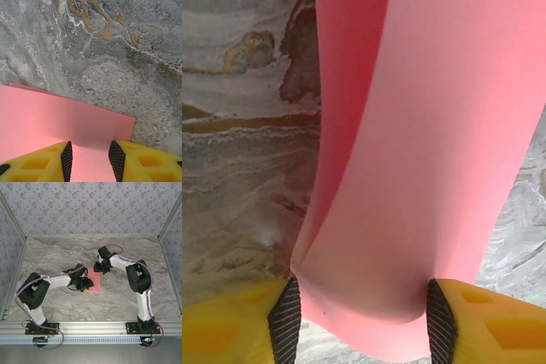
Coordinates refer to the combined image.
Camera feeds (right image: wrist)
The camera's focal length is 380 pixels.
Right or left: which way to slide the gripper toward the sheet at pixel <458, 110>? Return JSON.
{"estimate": "right"}
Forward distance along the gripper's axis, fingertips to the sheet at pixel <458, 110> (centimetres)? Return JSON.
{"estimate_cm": 2.6}
